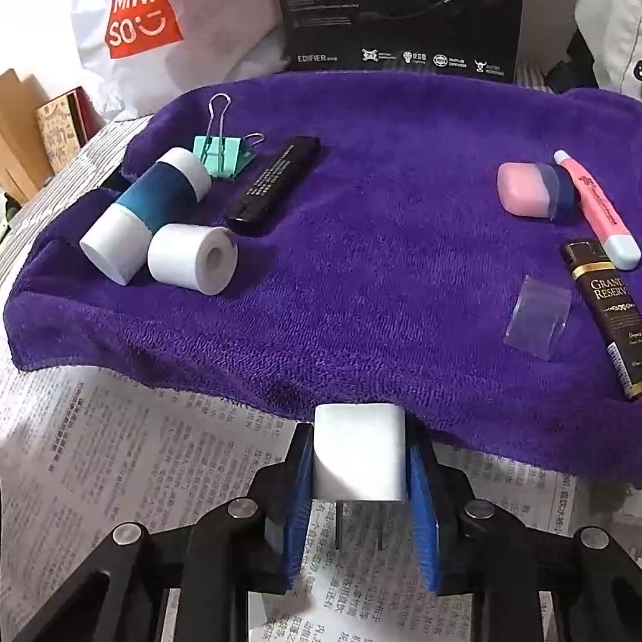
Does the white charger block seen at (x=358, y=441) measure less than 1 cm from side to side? no
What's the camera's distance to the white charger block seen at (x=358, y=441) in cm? 10.3
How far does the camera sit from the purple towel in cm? 15.5
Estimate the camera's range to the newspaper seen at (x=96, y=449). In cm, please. 13.3
